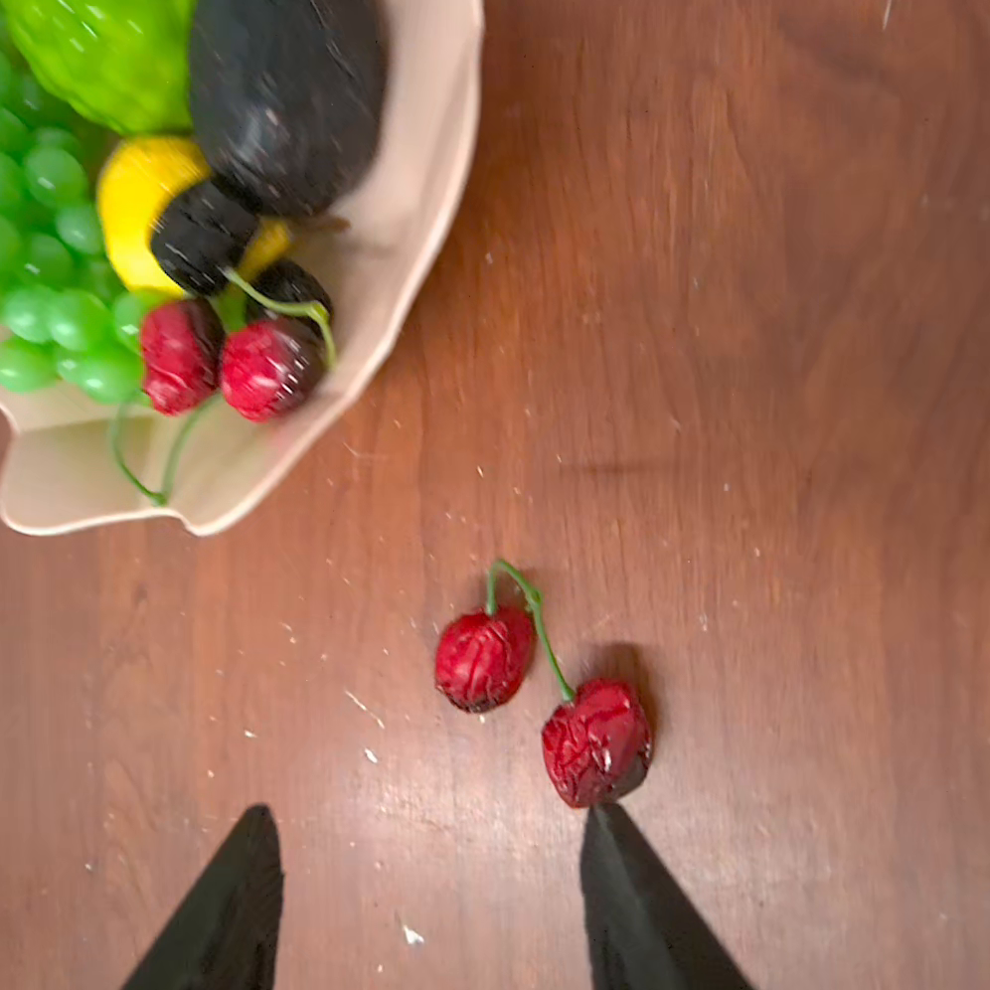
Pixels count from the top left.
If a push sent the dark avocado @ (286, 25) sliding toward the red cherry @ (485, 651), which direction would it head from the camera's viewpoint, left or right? right
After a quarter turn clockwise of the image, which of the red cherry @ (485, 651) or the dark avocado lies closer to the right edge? the dark avocado
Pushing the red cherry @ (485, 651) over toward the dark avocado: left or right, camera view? left
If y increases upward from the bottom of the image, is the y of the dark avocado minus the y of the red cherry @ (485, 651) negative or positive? positive
